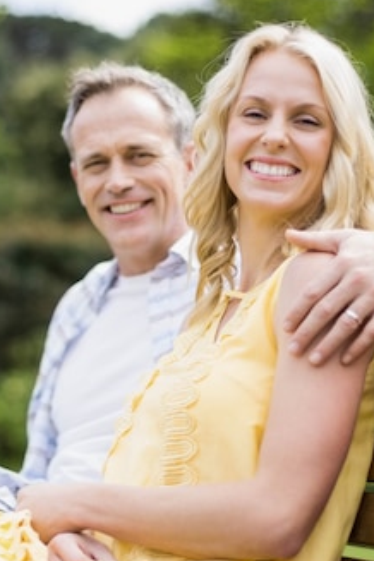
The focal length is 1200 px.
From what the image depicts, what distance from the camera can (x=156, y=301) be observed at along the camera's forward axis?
384cm

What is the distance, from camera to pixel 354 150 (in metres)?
2.58

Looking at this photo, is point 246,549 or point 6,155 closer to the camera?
point 246,549

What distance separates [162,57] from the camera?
16600mm

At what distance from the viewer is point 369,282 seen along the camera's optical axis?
2.18 metres

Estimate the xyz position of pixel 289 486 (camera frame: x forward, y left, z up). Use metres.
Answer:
(2.12, -0.18, -0.36)

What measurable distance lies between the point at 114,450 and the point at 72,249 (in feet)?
31.8

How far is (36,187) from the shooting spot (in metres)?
19.0

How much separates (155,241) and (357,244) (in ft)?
5.76

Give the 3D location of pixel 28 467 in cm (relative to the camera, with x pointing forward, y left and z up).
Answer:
(383, 51, -60)

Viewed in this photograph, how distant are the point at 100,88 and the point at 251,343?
1.93 m

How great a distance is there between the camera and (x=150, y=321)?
3.82 m

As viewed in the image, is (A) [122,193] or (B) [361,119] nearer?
(B) [361,119]

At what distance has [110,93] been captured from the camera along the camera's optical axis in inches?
160

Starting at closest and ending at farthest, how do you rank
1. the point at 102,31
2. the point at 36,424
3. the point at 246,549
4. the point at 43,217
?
the point at 246,549
the point at 36,424
the point at 43,217
the point at 102,31

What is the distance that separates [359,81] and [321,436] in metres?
0.93

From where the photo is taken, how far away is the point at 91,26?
100 feet

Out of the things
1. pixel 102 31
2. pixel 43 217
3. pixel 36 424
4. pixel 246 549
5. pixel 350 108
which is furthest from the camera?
pixel 102 31

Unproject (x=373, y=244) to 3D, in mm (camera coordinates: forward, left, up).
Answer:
(2265, -348, 68)

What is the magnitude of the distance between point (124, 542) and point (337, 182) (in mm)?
876

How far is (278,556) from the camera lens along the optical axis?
7.06 ft

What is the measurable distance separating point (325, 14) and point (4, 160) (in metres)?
7.17

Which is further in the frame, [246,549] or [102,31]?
[102,31]
